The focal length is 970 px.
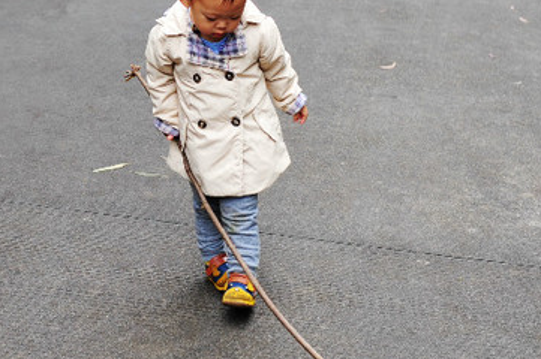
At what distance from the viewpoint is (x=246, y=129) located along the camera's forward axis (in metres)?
2.99

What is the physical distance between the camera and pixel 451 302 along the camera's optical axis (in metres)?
3.17

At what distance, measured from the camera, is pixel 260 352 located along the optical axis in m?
2.93

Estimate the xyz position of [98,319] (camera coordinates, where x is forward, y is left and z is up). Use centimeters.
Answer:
(302, 54, -43)

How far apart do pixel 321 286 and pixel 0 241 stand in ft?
3.75

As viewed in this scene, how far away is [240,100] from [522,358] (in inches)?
44.6

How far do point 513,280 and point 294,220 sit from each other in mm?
827

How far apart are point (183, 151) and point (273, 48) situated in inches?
17.3

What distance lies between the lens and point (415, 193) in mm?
3896

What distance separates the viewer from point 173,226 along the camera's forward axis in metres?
3.60

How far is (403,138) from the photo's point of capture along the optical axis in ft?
14.5

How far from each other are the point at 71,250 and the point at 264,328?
784mm

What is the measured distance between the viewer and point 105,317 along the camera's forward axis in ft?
9.94

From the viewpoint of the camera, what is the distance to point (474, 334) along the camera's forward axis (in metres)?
3.02

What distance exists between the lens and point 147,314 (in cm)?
306

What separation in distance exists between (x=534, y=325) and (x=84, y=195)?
174cm

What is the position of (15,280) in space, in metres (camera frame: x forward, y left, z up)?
(3.18, 0.84, -0.33)

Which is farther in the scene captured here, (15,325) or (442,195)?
(442,195)

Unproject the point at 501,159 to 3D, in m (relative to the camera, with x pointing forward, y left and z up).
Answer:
(4.23, -1.00, 0.09)
